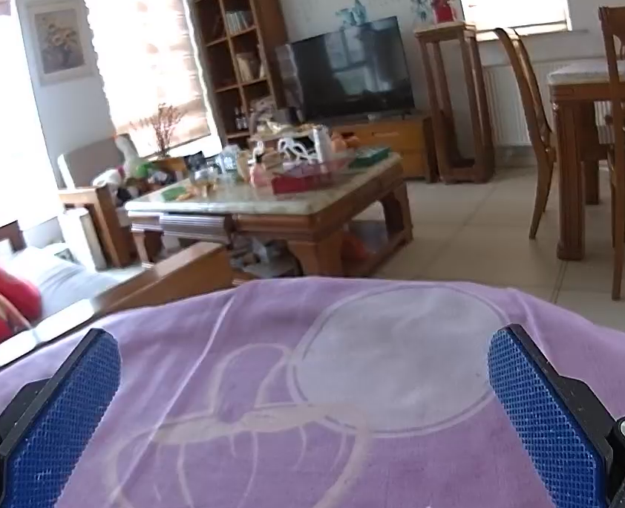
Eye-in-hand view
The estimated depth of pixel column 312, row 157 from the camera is 2.2 meters.
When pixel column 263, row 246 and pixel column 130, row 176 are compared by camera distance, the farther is pixel column 130, row 176.
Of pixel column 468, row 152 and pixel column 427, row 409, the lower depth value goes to pixel column 427, row 409.
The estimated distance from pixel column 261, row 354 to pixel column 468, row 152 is 3.3 meters.
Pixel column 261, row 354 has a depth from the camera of 0.3 meters.
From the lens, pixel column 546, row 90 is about 2.9 meters away.
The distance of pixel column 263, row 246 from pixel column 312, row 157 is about 0.5 meters.
